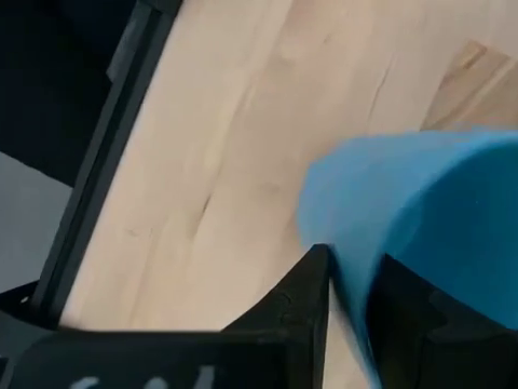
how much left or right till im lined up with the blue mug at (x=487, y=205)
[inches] 2.2 in to the right to line up with the blue mug at (x=487, y=205).
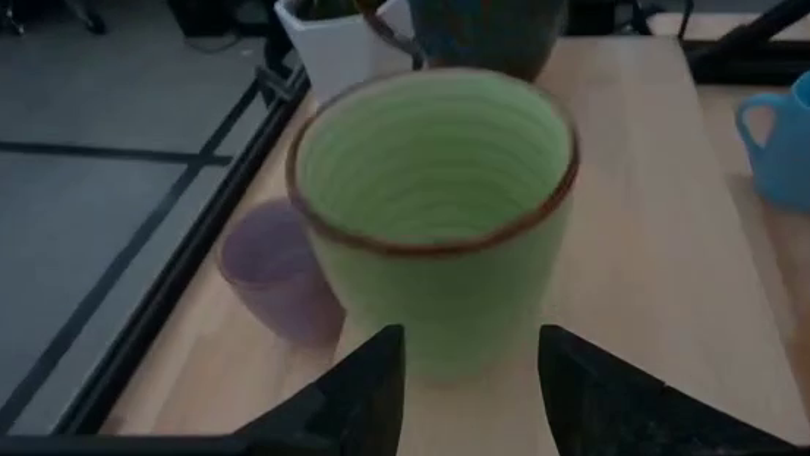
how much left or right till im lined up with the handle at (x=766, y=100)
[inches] 11.0 in to the right to line up with the handle at (x=766, y=100).
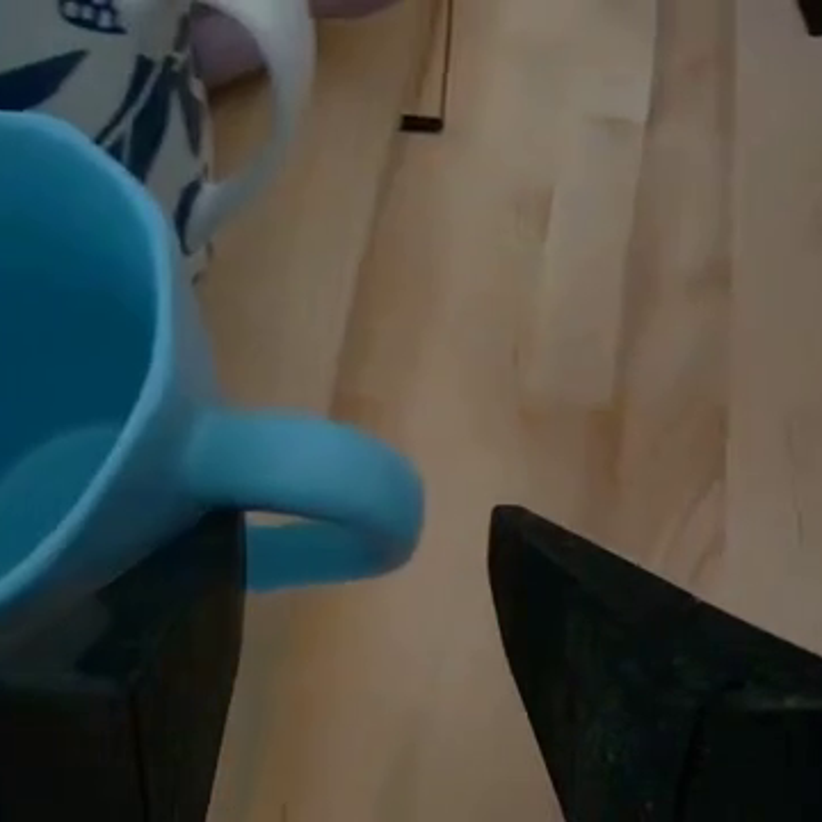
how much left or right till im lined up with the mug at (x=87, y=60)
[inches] 2.0 in to the left to line up with the mug at (x=87, y=60).
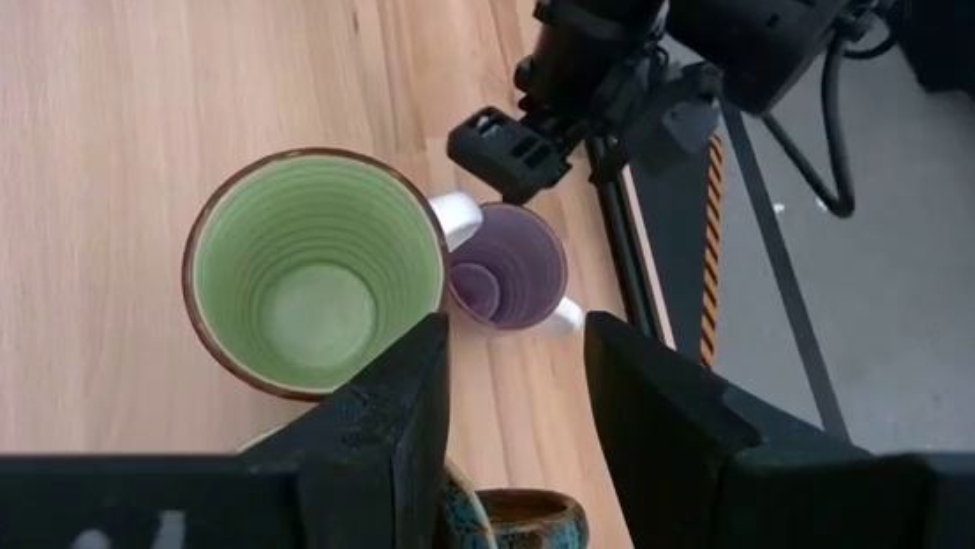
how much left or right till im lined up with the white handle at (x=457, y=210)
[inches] 0.6 in to the left to line up with the white handle at (x=457, y=210).
